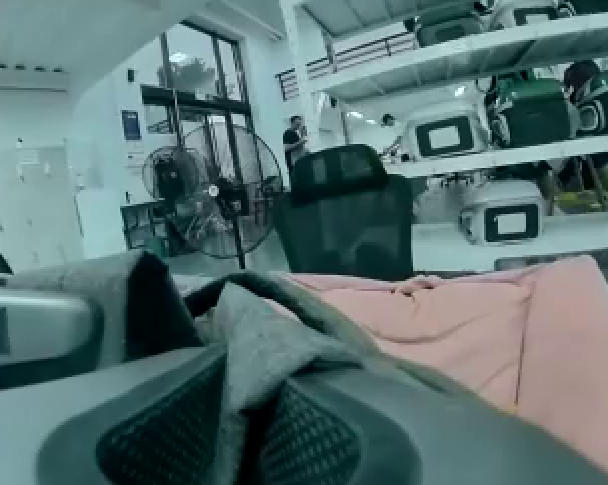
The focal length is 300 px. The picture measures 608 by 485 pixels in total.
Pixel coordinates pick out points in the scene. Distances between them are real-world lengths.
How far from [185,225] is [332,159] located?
3839mm

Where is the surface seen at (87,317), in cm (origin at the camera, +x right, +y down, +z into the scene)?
(-8.6, 3.4, 10.4)

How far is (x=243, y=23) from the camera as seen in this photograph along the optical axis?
554.2 cm

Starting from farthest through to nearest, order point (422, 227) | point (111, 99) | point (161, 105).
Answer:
point (161, 105), point (111, 99), point (422, 227)

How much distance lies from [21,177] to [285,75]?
5945 millimetres

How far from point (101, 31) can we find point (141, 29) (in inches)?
21.52

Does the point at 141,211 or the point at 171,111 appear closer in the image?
the point at 141,211

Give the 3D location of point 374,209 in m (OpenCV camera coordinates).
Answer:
(0.263, -0.120, 1.143)

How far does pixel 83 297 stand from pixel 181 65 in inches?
240.81

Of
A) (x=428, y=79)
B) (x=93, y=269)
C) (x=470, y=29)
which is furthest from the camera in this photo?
(x=428, y=79)

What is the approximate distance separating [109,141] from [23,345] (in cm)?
456.0

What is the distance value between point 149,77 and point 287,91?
336.8 cm

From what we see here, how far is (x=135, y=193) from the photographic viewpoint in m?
3.96

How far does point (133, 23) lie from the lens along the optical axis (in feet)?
7.01

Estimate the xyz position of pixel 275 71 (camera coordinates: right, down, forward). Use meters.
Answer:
(-0.542, -4.054, 6.503)

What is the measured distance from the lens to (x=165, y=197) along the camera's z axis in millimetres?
4183

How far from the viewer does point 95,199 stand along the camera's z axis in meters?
2.97

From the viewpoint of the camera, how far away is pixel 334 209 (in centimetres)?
116.1

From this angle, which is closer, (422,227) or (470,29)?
(470,29)

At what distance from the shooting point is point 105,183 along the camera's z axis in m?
3.50

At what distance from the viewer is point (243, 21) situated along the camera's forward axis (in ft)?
18.14

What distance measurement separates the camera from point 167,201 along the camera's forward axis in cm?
420.0

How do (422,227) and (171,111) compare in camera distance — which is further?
(171,111)
